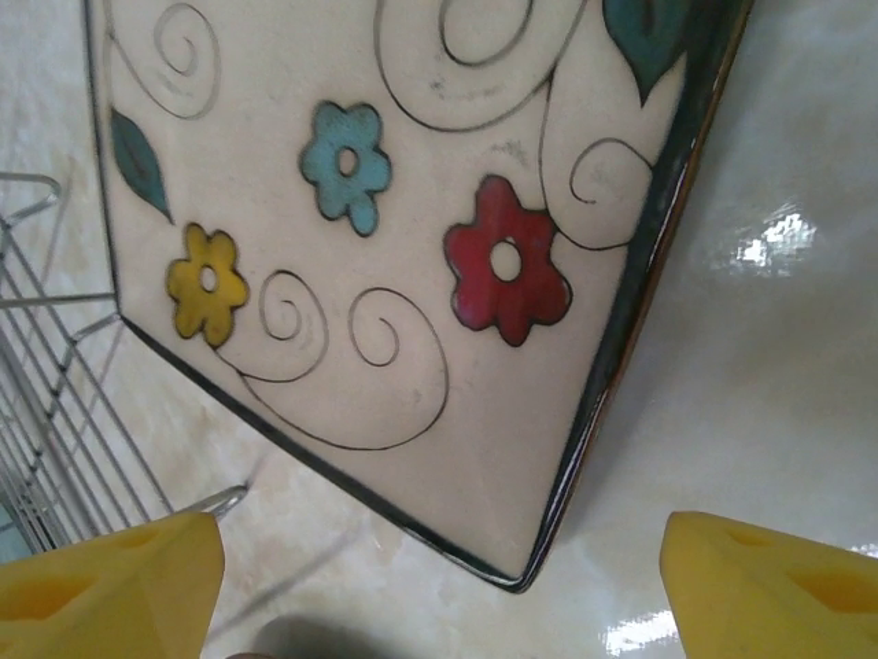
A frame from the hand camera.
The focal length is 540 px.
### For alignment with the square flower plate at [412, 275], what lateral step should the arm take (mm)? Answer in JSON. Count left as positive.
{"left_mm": 8}

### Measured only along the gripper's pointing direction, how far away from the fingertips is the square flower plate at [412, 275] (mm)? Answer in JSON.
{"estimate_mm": 73}

